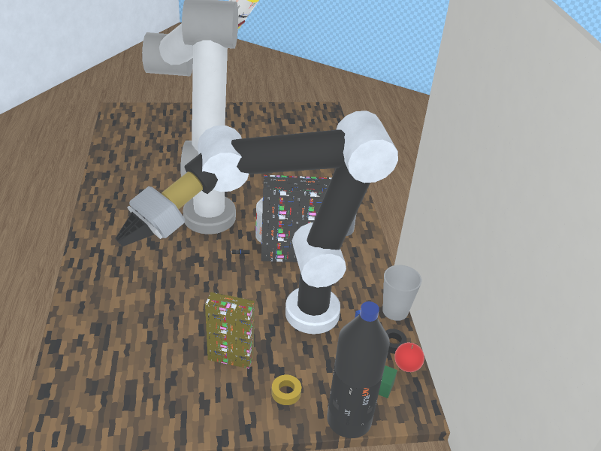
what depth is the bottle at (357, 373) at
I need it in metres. 1.09
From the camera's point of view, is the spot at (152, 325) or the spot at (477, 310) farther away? spot at (477, 310)
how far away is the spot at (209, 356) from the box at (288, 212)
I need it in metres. 0.38
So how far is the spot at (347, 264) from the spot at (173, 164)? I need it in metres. 0.63
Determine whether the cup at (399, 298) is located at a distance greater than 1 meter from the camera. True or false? true
